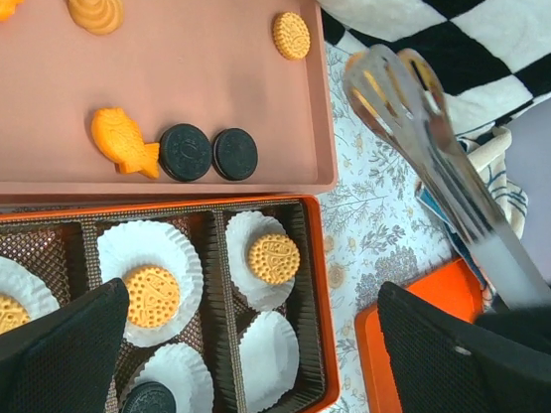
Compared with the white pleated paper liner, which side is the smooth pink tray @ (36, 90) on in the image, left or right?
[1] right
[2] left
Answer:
2
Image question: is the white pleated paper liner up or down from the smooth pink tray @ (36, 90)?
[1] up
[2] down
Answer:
2
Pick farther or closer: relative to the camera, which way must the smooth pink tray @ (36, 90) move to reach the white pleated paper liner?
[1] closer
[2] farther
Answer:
2
